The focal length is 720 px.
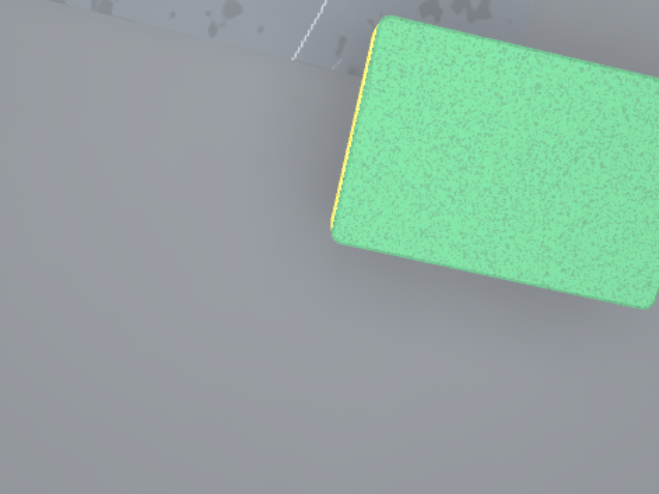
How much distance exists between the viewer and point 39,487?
0.922 feet

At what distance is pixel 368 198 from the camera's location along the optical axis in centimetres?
23.1

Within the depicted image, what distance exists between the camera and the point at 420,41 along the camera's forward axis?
0.223m

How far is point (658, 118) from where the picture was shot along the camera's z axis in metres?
0.228

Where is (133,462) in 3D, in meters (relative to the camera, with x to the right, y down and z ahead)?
(-0.078, 0.086, 0.279)

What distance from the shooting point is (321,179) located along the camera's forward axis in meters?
0.260

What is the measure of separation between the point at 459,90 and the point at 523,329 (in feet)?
0.318

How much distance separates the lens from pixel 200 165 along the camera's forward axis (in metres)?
0.259

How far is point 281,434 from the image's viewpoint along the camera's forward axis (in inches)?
10.93

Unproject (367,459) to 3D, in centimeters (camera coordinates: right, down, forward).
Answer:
(1.5, 8.4, 28.0)

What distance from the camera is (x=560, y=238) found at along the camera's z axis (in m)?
0.234
